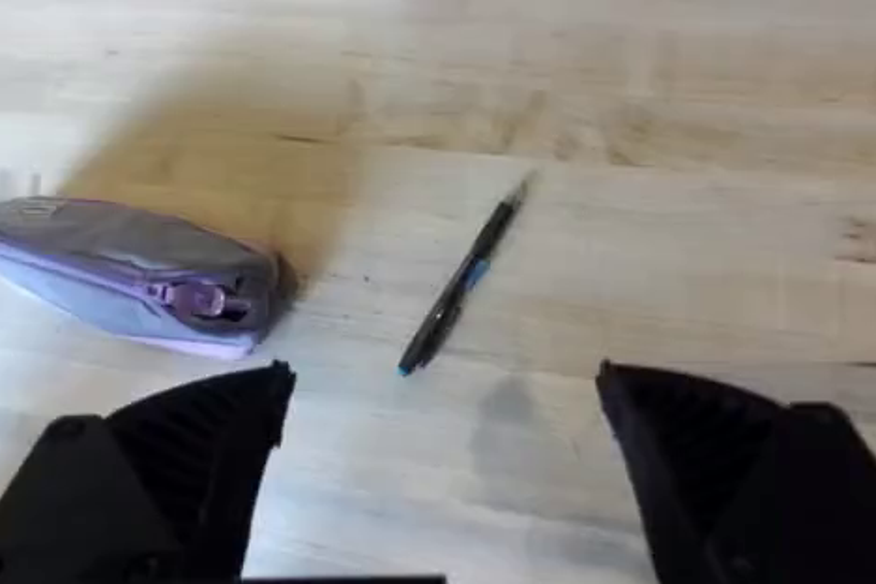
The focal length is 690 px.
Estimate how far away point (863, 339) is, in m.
0.396
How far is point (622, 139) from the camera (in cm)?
44.1
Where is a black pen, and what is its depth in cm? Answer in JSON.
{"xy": [465, 279], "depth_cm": 44.7}
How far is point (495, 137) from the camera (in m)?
0.460
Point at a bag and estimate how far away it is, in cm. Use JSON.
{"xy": [113, 274], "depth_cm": 40.2}
